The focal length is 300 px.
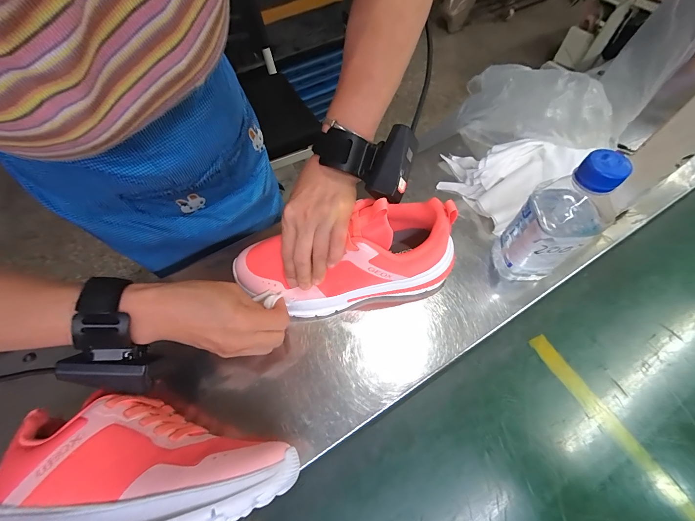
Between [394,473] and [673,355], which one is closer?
[394,473]

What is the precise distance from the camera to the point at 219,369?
38.1 cm

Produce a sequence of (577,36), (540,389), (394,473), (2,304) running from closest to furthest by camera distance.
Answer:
1. (2,304)
2. (394,473)
3. (540,389)
4. (577,36)

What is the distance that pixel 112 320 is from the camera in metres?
0.230

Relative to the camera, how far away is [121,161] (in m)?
0.343

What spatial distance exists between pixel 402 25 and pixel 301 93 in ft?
1.969

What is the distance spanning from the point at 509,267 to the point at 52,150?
424mm

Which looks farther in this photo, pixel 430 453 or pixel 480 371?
pixel 480 371

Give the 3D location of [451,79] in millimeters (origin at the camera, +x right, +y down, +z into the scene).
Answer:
(579, -1007, 1671)

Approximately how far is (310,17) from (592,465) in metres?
1.344

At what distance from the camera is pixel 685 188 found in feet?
1.359

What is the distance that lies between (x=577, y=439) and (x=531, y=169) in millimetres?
316

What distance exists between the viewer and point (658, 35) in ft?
1.041

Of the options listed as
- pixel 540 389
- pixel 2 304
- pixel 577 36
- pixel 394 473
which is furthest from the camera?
pixel 577 36

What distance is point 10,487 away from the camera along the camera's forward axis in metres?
0.215

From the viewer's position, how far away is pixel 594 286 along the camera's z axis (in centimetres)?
38.3

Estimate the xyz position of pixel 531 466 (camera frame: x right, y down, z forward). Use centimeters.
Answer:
(18.1, 20.4, 29.6)

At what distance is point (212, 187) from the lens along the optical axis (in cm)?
48.5

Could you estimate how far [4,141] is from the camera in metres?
0.192

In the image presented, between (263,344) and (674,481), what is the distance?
41.6 cm

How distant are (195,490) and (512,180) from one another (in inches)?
18.15

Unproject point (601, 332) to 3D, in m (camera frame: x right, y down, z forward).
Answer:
(0.306, 0.087, 0.360)

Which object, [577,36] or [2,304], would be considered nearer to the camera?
[2,304]
